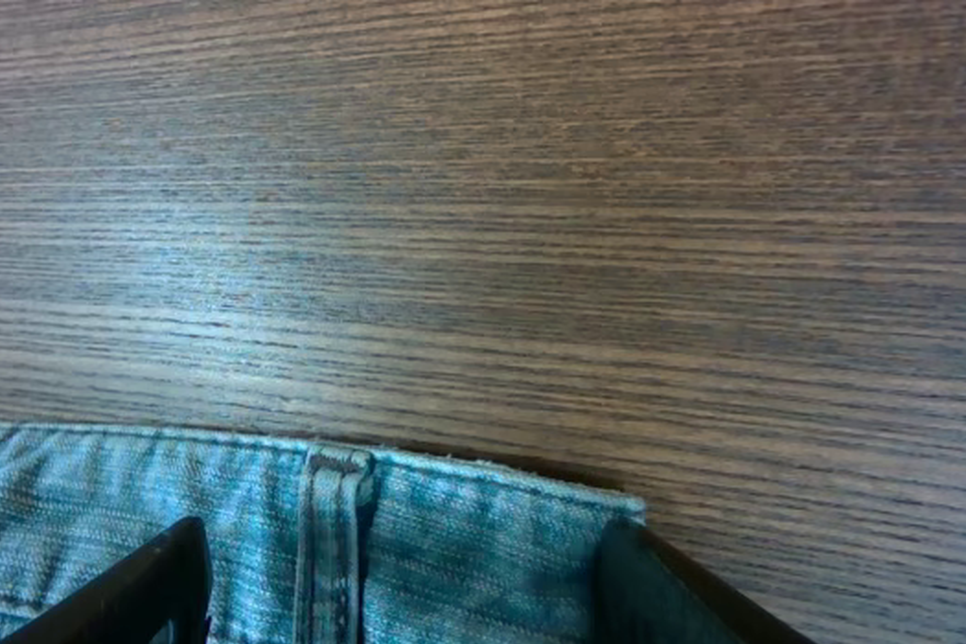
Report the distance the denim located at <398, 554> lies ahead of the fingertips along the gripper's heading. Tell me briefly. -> The approach depth from the fingertips to the denim located at <398, 554> is about 0.009 m.
